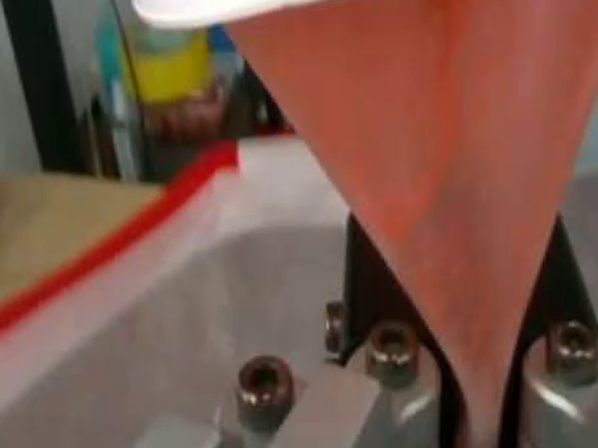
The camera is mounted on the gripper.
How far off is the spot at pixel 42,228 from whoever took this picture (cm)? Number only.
67.0
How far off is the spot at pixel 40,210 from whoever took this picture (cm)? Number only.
68.9
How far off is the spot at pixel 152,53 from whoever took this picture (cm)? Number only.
86.7
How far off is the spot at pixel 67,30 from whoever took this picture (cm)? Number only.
89.3
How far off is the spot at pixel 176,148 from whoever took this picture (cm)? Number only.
88.6
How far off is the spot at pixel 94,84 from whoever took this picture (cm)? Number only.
95.3
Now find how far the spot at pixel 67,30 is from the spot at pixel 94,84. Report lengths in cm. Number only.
7.7
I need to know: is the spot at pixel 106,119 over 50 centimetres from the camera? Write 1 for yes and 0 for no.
1
